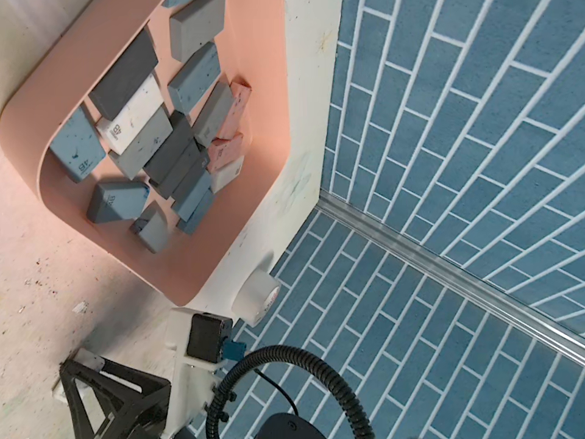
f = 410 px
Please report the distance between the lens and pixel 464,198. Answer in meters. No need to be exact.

0.73 m

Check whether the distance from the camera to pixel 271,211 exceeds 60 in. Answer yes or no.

no

